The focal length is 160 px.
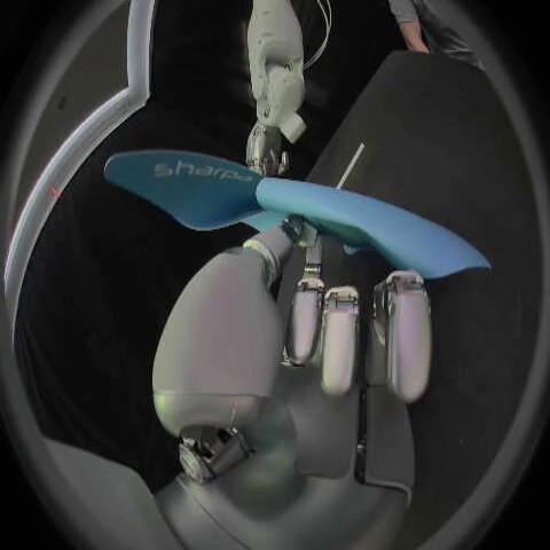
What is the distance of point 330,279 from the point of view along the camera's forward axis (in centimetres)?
23.7

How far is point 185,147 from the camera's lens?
32.65 inches

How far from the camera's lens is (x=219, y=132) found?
944 mm

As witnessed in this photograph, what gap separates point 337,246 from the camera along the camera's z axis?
24.9 centimetres

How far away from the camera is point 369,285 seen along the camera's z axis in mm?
159
